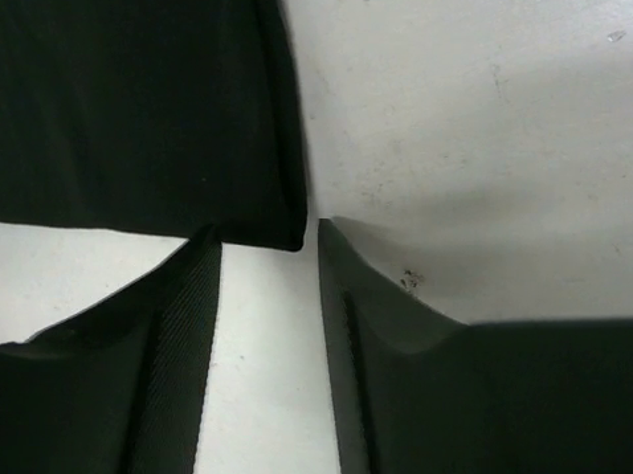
How much reach is still needed along the approach axis to get level with the black fabric near (x=85, y=37)? (Unit: meters) 0.094
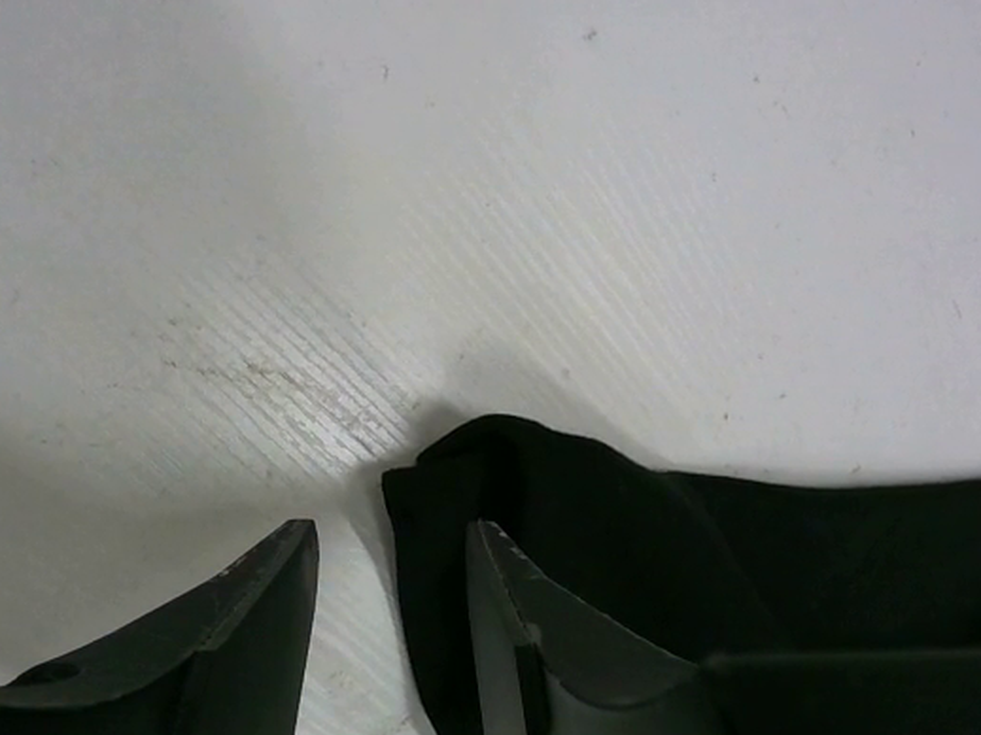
How much reach is still needed along the approach axis to get level with the black fabric near (x=775, y=567)? (Unit: meters) 0.043
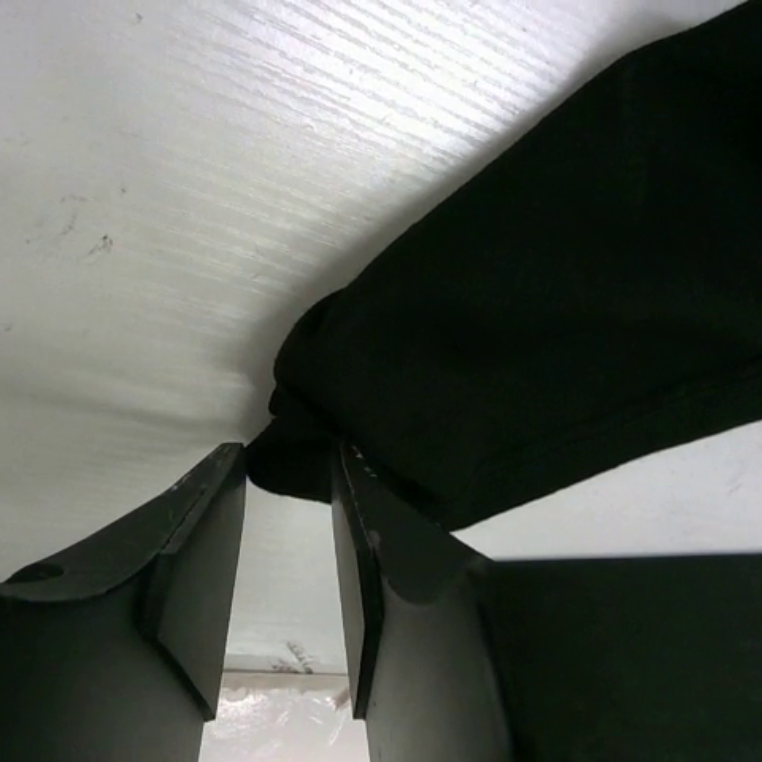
How much reach is still needed along the approach axis to get level with the black fabric near (x=607, y=302)? (Unit: meters) 0.044
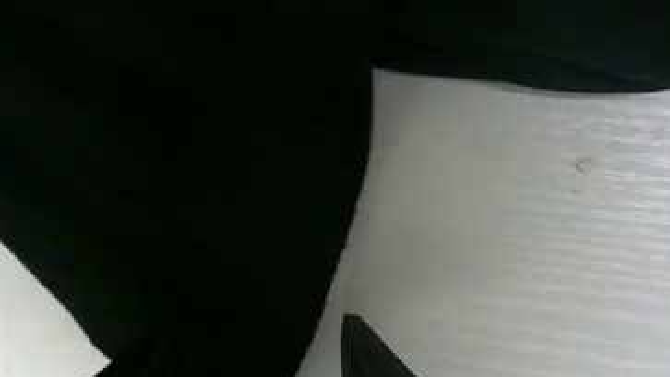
How much reach is still needed along the approach axis to get level with the black fabric near (x=122, y=4)? (Unit: meters) 0.033
